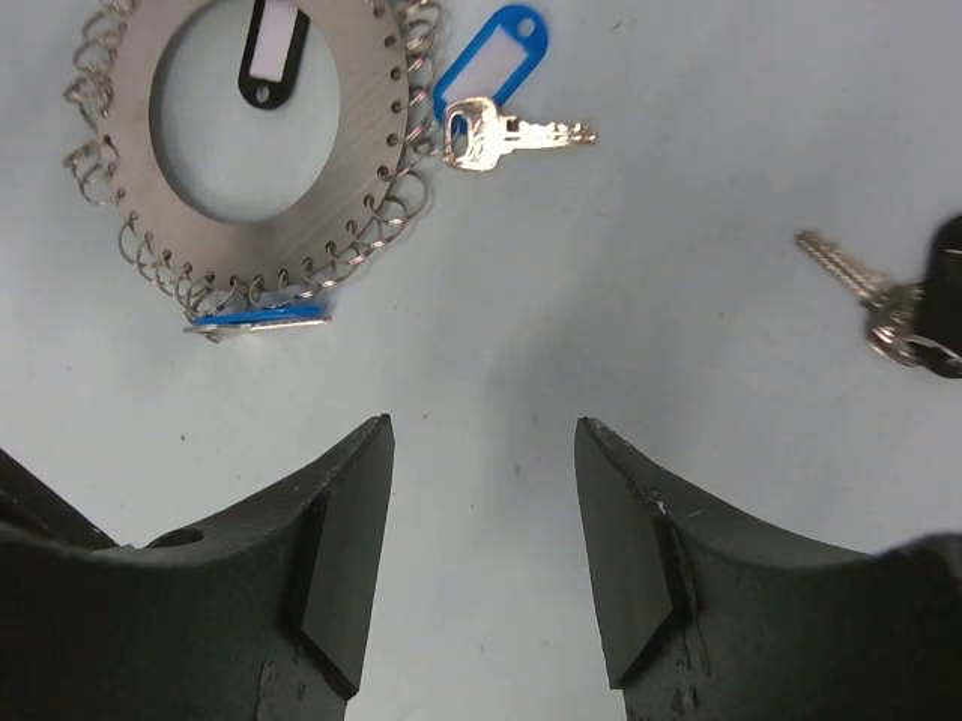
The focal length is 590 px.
Input: left/right distance from the fingertips to the black tag at 940,307
Output: Right by 13.4 centimeters.
Input: How far forward, along the gripper's axis, is the blue loop-tagged key at 508,45 from the tips of the jaws?
Output: Around 13.2 centimeters.
Input: How far is the black tag at 940,307 from where the picture was taken?
Output: Around 17.1 centimeters.
